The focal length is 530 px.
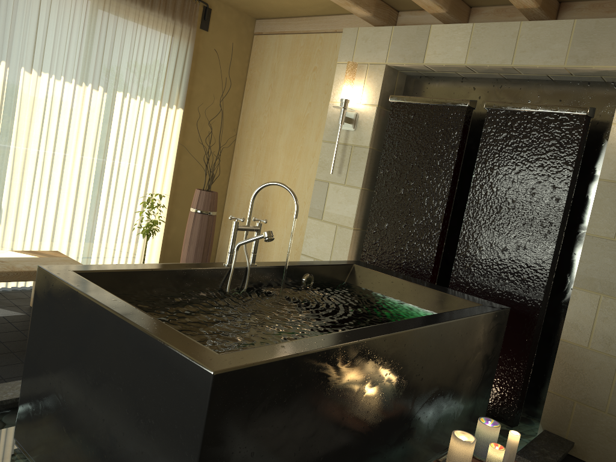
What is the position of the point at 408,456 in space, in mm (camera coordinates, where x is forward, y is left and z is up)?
(2361, -446, -1036)

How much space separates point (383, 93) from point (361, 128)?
0.30 meters

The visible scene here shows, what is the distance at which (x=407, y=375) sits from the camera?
2.19m

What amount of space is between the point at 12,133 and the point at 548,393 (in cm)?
392

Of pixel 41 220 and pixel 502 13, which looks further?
pixel 41 220

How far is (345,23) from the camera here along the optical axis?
455 centimetres

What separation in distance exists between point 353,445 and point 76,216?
317 cm

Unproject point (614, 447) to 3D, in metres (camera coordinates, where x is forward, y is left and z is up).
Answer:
(2.85, -1.64, -1.20)

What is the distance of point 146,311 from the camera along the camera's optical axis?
2092 millimetres

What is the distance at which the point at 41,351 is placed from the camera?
198 centimetres

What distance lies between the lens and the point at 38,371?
6.52 ft

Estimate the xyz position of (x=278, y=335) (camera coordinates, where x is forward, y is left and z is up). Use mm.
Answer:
(2096, 117, -442)

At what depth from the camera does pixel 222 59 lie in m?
5.07

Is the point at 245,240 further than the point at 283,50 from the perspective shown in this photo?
No

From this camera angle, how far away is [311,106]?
15.6 feet

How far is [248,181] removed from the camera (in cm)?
525

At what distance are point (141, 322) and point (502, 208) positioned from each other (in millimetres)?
2438

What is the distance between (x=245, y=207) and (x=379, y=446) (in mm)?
3415

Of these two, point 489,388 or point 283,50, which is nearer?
point 489,388

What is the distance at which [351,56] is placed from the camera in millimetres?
4101

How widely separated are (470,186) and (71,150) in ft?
9.77

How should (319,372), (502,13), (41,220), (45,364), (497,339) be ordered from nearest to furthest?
(319,372) < (45,364) < (497,339) < (502,13) < (41,220)

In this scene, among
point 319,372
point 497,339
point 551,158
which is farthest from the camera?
point 551,158
